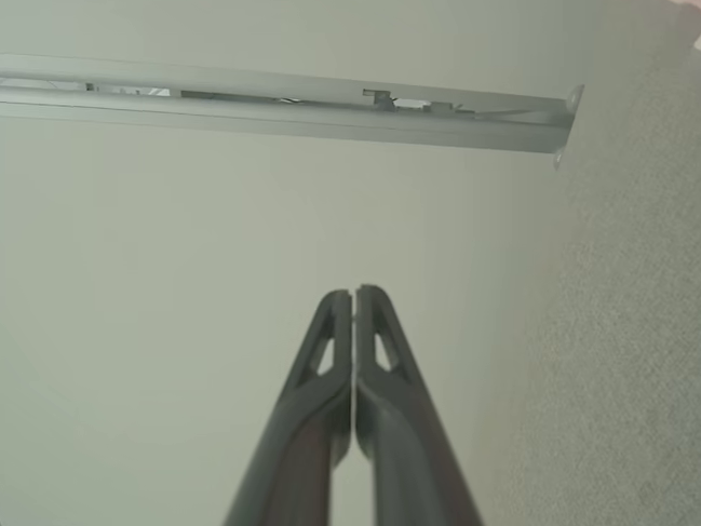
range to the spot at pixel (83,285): 27.9 inches
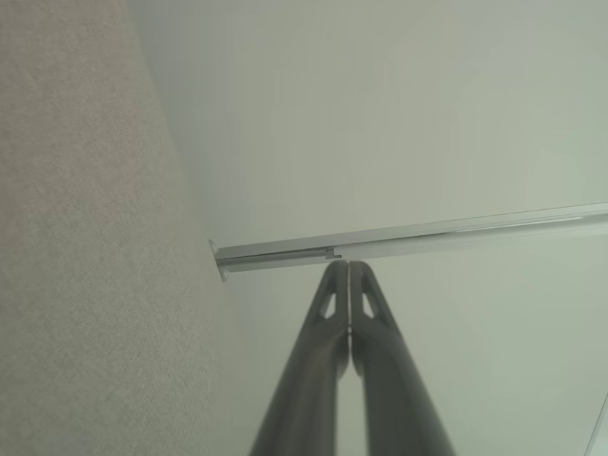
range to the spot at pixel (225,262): 30.8 inches
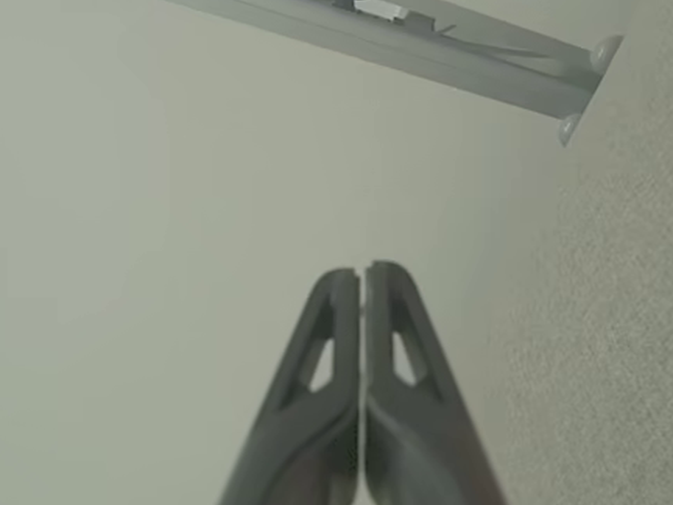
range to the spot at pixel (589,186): 14.7 inches
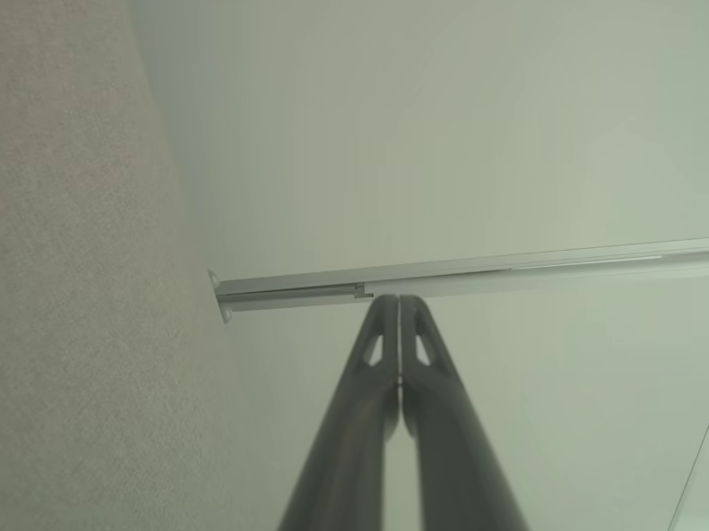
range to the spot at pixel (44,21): 9.1 inches
